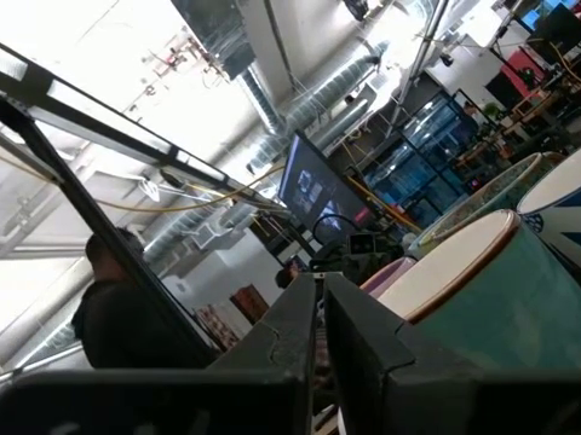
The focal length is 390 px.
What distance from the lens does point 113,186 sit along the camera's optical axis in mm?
3776

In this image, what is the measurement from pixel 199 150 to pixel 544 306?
4.168 metres

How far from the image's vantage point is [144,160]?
2.443 m

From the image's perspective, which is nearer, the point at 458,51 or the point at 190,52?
the point at 190,52

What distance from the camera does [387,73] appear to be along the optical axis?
5217 mm

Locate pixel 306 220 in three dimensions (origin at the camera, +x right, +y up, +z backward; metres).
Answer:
(0.066, -0.013, -1.606)

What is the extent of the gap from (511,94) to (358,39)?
1.974m

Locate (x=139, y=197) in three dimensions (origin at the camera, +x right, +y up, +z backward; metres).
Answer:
(-1.646, 0.217, -4.239)

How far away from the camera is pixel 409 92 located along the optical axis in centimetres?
551.6

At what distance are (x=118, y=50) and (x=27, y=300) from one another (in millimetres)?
3104

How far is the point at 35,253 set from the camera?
327.8 cm

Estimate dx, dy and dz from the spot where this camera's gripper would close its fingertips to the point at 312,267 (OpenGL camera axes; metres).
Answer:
(0.028, -0.065, -0.547)

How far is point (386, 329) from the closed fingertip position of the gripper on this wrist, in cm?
3.9

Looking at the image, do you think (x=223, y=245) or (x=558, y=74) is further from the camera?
(x=223, y=245)

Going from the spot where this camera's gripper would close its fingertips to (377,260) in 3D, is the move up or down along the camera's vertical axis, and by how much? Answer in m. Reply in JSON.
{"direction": "down", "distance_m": 0.043}

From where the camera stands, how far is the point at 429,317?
5.73 inches

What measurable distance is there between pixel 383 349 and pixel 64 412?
4.7 cm

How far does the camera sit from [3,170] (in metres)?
2.767

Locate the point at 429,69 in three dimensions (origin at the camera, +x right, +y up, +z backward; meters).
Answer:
(1.901, 2.035, -5.392)

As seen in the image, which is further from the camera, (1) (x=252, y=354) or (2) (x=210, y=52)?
(2) (x=210, y=52)

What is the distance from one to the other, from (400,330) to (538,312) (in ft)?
0.333

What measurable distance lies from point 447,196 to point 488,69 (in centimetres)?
169.6

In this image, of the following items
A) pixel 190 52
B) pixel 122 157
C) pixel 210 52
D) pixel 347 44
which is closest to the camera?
pixel 210 52

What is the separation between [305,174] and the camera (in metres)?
1.350

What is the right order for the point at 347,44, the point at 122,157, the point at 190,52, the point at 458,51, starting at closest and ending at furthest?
the point at 190,52 → the point at 122,157 → the point at 347,44 → the point at 458,51

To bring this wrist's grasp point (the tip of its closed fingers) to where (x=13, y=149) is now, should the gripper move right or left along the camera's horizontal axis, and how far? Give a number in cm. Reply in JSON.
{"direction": "left", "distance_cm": 58.0}

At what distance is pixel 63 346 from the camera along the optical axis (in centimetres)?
463.1
